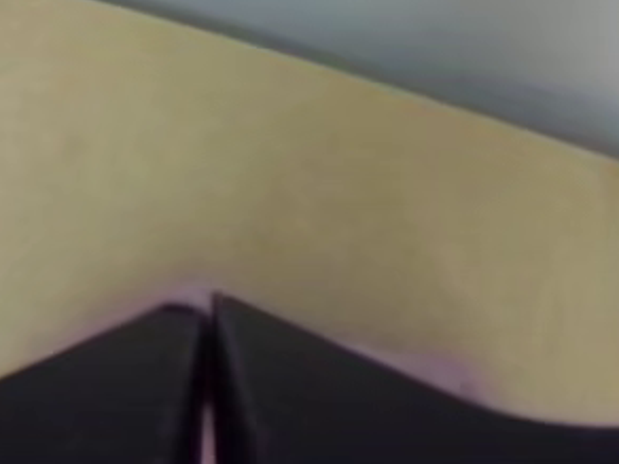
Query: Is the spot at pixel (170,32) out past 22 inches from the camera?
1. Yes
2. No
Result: 2
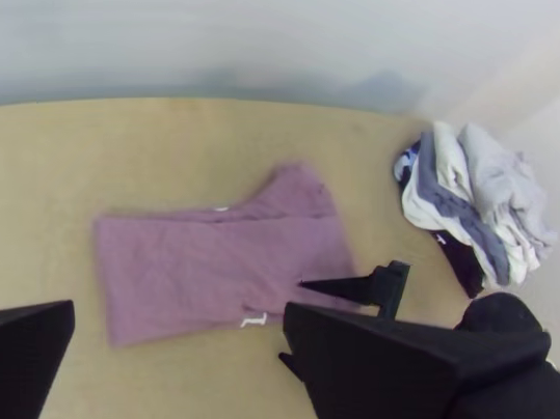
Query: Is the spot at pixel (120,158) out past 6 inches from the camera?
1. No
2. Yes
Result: 2
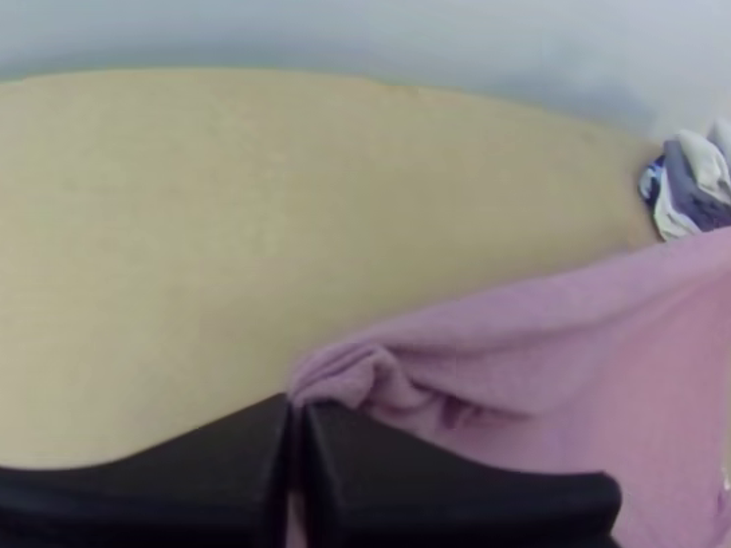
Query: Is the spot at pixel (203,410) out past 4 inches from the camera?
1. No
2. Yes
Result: 2
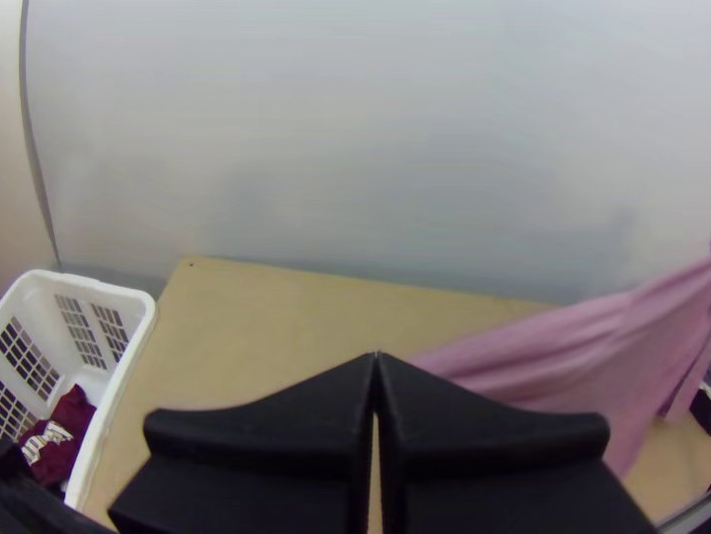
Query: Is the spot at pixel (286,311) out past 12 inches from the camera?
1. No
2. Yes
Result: 2
